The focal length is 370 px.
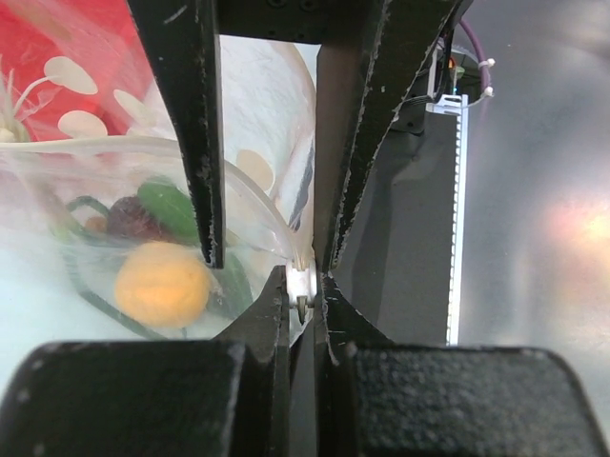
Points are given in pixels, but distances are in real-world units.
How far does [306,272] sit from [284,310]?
1.20 inches

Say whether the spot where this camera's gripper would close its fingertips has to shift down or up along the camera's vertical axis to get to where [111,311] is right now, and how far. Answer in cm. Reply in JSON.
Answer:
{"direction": "down", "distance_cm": 5.2}

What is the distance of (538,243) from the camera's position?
351 mm

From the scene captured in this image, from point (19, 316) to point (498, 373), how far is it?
0.37 metres

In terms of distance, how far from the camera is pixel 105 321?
0.971 ft

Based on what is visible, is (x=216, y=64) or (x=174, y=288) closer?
(x=216, y=64)

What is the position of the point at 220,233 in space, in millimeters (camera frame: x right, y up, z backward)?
(-27, -2, -113)

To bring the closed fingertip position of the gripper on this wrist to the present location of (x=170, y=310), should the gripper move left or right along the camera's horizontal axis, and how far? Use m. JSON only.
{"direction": "left", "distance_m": 0.104}

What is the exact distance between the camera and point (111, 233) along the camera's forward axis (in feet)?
1.02

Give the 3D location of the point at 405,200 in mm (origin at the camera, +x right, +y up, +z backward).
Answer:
(95, 25, -362)

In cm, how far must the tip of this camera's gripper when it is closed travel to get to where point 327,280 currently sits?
2.6

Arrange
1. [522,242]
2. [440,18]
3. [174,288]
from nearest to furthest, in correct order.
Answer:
1. [440,18]
2. [174,288]
3. [522,242]

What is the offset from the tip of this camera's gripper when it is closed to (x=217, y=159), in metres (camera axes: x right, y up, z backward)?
(-0.020, 0.034, 0.059)

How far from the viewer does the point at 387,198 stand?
363 millimetres

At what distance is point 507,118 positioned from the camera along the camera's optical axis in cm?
41.3

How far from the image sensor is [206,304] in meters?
0.29

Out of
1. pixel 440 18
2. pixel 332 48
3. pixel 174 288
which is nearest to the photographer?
pixel 440 18

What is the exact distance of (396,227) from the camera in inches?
13.80

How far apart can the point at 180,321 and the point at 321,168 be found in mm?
219

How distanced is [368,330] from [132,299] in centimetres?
25.7

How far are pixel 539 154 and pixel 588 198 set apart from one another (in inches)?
2.55

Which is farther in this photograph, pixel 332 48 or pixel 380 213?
pixel 380 213

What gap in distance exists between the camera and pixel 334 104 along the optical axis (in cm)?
9.9

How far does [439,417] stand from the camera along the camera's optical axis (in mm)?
29

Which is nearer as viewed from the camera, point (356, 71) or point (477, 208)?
point (356, 71)

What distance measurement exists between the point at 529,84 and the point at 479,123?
0.10 metres

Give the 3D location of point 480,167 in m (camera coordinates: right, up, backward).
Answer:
(0.180, 0.061, -0.384)
